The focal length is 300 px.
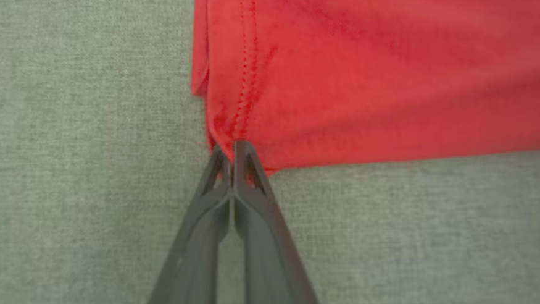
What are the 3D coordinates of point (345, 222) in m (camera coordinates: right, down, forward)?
(0.024, 0.022, 0.104)

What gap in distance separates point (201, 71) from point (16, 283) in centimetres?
9.1

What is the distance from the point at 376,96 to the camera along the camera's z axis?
0.366 ft

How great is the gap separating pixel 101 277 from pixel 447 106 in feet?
0.426

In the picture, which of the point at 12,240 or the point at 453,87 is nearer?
the point at 12,240

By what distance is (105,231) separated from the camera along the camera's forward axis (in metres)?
0.093

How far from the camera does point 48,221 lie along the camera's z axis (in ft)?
0.297

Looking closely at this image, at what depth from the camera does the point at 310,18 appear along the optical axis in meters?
0.113

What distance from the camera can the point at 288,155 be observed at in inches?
4.21

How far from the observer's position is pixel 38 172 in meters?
0.092

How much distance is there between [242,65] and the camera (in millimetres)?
105

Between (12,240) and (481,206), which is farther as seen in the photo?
(481,206)

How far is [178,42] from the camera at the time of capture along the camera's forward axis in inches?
4.18

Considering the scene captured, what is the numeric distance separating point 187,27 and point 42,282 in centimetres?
9.9

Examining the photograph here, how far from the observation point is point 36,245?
8.9cm

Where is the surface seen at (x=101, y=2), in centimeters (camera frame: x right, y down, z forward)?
(-6.6, -5.9, 10.5)

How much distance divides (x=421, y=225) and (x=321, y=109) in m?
0.049

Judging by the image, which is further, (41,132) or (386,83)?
(386,83)

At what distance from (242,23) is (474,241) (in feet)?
0.353

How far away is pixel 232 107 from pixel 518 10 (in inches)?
4.82

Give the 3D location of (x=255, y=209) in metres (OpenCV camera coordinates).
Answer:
(-0.004, 0.014, 0.074)
